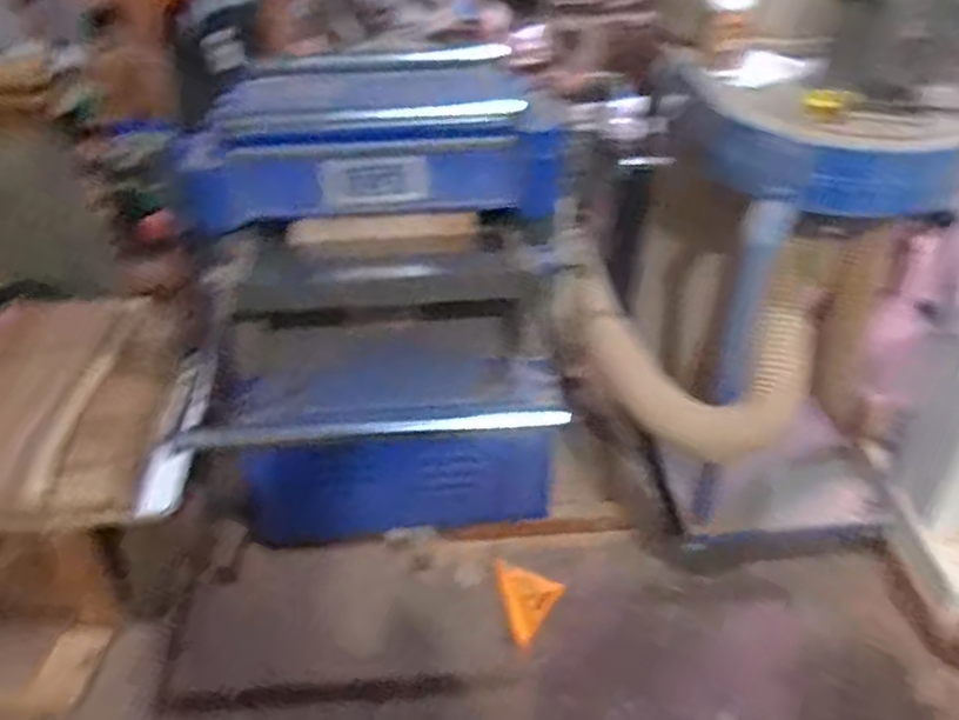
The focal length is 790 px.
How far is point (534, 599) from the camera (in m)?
1.788
